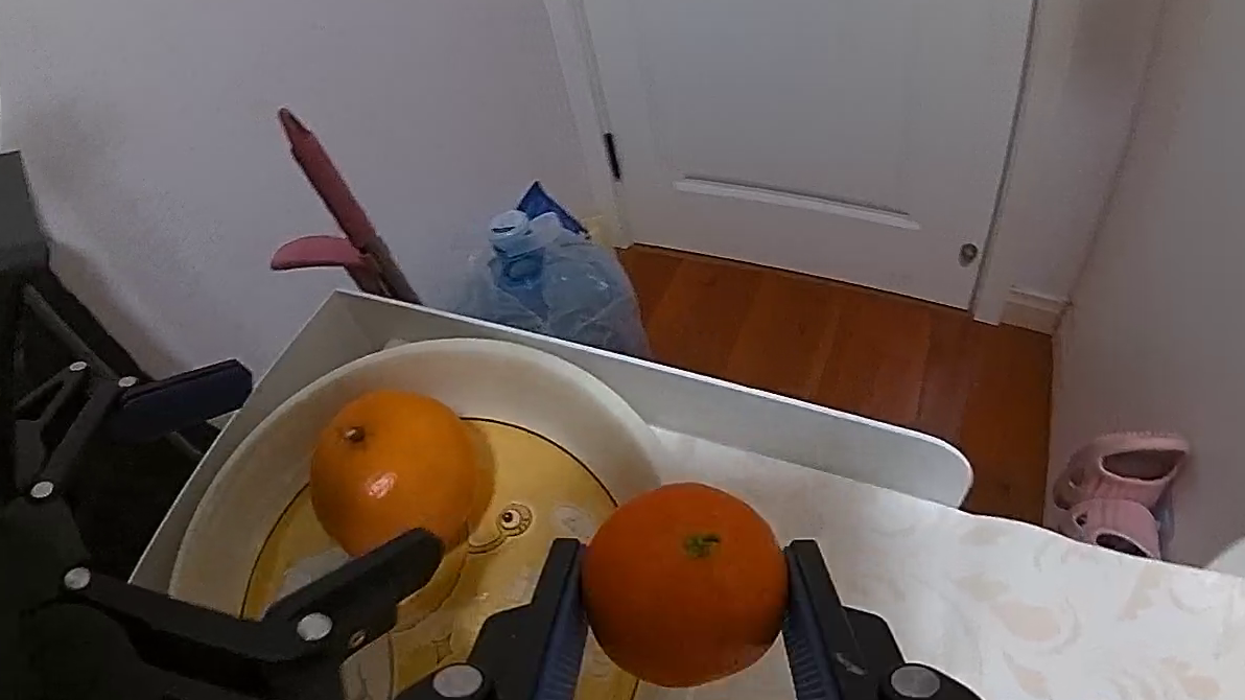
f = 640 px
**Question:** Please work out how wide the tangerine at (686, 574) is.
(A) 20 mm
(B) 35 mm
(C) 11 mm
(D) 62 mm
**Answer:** B

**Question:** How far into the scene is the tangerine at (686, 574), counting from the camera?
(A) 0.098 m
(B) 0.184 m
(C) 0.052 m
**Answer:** A

